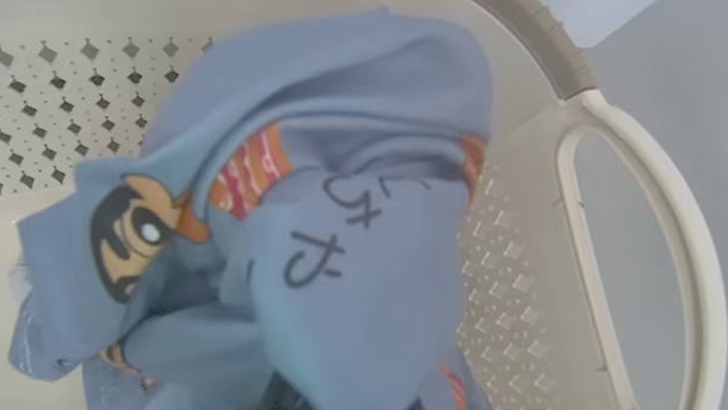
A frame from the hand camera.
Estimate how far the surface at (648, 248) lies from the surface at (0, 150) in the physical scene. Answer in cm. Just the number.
33.6
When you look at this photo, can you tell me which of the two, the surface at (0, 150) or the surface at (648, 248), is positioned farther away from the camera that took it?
surface at (648, 248)
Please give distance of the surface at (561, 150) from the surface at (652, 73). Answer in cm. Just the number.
27.0
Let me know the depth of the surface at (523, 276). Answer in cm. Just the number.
18.0
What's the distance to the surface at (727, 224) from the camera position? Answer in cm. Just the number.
36.9
